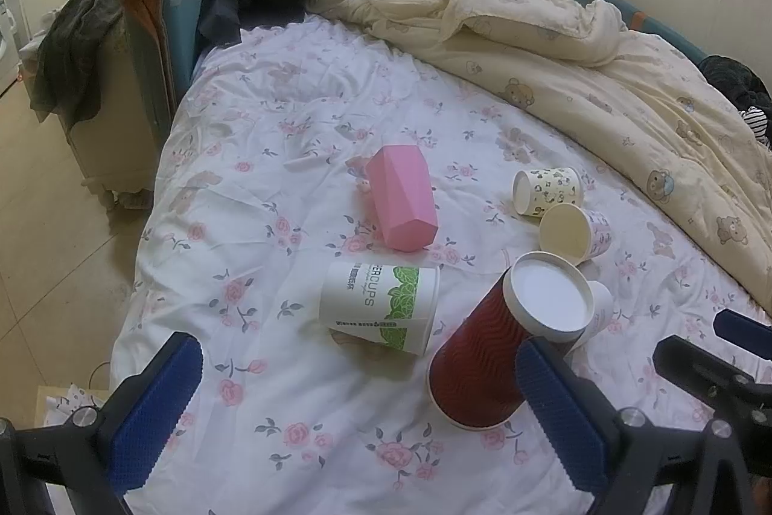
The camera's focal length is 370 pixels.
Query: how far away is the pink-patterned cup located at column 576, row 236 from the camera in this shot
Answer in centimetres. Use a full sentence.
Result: In camera coordinates, the pink-patterned cup located at column 576, row 236 has a depth of 33.4cm.
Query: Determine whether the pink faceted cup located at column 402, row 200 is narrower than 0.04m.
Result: no
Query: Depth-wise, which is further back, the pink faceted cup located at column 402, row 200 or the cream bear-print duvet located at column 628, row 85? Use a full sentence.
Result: Between the pink faceted cup located at column 402, row 200 and the cream bear-print duvet located at column 628, row 85, the object deeper in the scene is the cream bear-print duvet.
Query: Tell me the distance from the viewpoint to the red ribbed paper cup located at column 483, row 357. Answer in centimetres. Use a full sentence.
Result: The distance between the lens and the red ribbed paper cup located at column 483, row 357 is 20.8cm.
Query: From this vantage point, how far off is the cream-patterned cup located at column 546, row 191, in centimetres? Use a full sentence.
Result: Along the camera's viewing axis, the cream-patterned cup located at column 546, row 191 is 38.2cm out.
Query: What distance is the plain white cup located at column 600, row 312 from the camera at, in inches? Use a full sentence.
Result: Measured from the camera, the plain white cup located at column 600, row 312 is 10.5in away.
